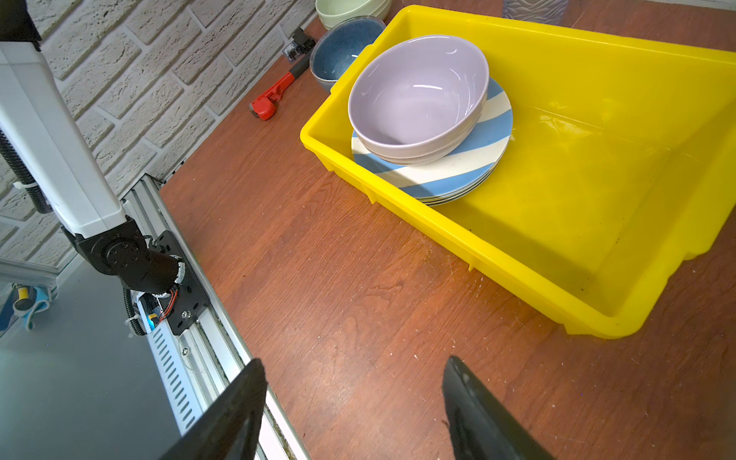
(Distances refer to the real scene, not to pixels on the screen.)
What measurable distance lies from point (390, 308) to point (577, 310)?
0.185m

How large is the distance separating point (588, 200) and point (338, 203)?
312 mm

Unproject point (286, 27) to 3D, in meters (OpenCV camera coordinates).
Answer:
(-0.176, -0.491, 0.687)

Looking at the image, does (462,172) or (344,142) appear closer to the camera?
(462,172)

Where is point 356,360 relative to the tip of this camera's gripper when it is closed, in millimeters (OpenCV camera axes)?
(5, 105, 220)

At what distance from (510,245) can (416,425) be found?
210 millimetres

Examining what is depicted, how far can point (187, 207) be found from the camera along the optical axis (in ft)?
1.765

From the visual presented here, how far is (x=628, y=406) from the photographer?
0.734ft

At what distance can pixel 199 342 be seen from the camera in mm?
400

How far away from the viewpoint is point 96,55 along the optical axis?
1.574 ft

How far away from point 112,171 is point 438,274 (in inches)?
28.73

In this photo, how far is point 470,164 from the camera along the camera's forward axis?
0.987 feet

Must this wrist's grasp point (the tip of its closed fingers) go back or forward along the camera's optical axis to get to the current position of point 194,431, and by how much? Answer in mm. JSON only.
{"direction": "back", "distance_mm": 31}

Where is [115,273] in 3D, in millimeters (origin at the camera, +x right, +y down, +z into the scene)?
(-342, 67, 371)

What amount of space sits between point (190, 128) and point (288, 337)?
0.576 m

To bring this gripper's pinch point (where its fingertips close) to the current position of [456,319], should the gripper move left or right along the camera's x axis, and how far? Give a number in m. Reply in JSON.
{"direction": "right", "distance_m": 0.118}

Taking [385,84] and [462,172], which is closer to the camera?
[462,172]

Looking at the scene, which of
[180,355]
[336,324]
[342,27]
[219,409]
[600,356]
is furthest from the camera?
[342,27]

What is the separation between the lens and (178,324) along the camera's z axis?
0.416 m

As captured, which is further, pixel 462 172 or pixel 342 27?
pixel 342 27

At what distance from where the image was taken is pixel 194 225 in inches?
20.05

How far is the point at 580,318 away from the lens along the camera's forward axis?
7.07 inches

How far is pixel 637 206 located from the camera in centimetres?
26.9

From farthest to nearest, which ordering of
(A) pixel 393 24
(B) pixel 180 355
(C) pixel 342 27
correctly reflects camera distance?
(C) pixel 342 27 > (B) pixel 180 355 > (A) pixel 393 24

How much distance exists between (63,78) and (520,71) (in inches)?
29.62

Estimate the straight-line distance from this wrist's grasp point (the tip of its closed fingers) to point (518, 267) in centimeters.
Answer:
17.2

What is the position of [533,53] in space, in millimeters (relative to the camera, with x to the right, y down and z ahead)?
(208, -185, 298)
